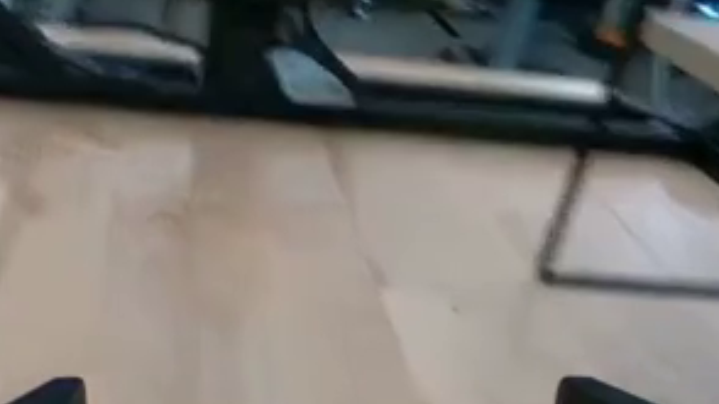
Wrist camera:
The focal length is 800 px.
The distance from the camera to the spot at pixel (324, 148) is 553 mm.
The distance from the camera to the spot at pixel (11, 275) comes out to 351 mm.
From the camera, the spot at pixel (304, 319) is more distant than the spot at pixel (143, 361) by 51 mm.
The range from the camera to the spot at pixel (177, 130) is 534 mm.
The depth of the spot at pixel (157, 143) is 512 mm.
